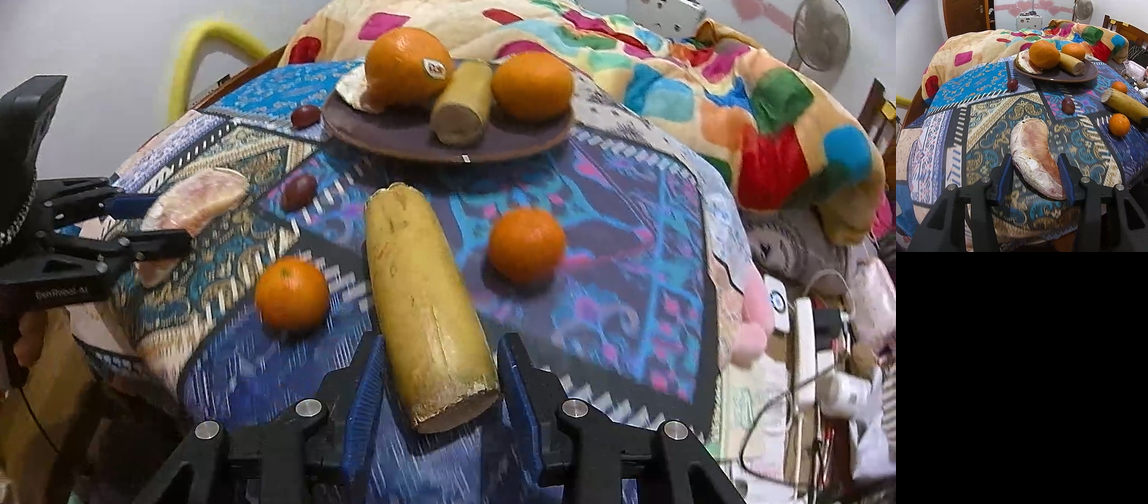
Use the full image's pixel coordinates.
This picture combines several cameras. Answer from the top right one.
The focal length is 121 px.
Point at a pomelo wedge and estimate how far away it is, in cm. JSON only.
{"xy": [1035, 157], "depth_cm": 10.5}
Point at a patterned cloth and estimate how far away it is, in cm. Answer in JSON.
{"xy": [977, 121], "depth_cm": 16.2}
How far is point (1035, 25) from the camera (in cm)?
121.8
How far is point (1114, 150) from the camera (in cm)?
13.0
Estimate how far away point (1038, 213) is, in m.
0.092
